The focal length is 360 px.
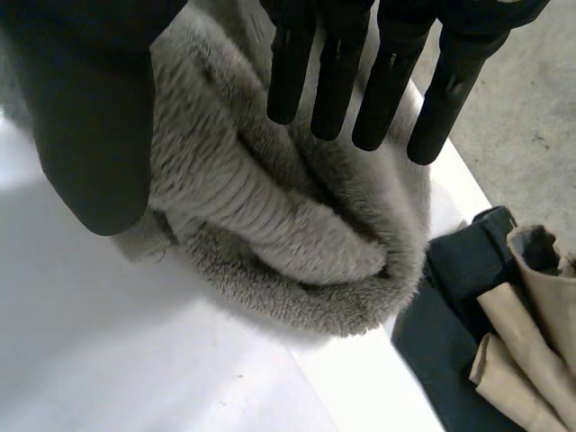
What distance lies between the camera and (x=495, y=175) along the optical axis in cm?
59.5

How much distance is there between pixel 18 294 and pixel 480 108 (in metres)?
0.638

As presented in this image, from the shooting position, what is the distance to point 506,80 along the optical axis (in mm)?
537

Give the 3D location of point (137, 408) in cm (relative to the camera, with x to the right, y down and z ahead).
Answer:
(-5.5, 7.3, 13.1)

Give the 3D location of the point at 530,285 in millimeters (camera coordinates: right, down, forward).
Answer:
(170, 50, 243)

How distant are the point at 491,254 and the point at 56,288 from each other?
27.7cm

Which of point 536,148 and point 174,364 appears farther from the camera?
point 536,148

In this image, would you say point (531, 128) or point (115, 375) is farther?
point (531, 128)

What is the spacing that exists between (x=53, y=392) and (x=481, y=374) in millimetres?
247

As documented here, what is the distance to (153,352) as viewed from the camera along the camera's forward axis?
0.141 meters

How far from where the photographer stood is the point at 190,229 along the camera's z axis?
152mm

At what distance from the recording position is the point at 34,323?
0.121 meters

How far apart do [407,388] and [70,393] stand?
19.4cm

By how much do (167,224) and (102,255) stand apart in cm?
2.8

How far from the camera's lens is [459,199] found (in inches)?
19.43

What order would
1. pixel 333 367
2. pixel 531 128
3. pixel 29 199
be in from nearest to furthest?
1. pixel 29 199
2. pixel 333 367
3. pixel 531 128

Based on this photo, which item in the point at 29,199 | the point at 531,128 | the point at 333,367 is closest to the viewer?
the point at 29,199

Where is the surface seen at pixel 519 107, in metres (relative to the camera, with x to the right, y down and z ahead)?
(0.362, -0.163, 0.541)

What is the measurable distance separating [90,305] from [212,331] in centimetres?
5.2

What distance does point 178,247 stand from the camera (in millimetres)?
159

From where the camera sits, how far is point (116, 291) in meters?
0.139

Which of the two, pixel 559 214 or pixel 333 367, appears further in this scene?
pixel 559 214

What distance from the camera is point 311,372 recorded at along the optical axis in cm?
18.4
